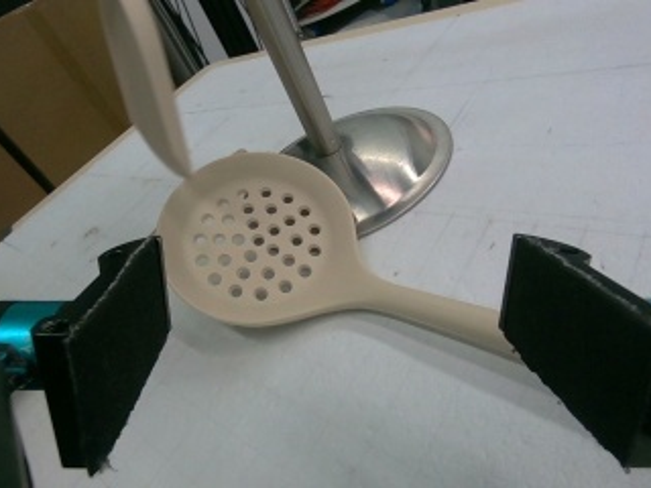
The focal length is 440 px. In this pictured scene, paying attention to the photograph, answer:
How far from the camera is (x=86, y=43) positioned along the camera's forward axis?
1726 mm

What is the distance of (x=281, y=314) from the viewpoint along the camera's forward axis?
0.671 feet

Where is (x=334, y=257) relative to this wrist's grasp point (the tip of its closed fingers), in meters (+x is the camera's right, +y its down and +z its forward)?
(0.005, -0.002, 0.111)

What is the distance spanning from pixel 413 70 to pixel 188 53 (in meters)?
1.768

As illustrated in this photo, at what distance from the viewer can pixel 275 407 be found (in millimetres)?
182

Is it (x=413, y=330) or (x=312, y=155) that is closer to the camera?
(x=413, y=330)

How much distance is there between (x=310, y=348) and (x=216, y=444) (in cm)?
5.6

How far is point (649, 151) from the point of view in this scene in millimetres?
207

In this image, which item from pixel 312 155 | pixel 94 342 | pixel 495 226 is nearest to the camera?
pixel 94 342

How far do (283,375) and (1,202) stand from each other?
6.336ft

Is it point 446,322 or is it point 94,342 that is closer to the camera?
point 94,342

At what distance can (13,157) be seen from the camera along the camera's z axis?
1.639 meters

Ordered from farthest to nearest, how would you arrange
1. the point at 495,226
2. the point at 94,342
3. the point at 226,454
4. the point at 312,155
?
the point at 312,155 > the point at 495,226 > the point at 226,454 > the point at 94,342

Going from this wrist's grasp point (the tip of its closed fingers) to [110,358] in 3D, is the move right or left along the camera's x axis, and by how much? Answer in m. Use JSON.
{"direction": "left", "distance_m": 0.036}

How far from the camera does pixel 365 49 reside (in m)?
0.442

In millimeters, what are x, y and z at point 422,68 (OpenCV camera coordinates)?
(76, -141, 360)

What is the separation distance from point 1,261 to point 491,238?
0.483 m

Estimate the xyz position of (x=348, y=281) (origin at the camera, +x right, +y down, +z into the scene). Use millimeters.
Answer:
(10, 18, 208)

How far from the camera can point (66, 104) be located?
67.70 inches

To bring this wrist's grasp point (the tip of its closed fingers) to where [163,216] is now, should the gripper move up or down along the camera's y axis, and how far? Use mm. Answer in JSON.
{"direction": "up", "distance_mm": 23}

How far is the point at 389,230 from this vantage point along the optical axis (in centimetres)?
23.5

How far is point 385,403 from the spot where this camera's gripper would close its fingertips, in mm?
77

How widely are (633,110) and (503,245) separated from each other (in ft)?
0.341

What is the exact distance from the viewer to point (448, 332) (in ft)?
0.570

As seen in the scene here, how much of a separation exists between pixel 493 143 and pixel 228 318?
173 mm

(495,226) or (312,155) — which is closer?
(495,226)

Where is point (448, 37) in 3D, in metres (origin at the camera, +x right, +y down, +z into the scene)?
(0.103, -0.174, 0.381)
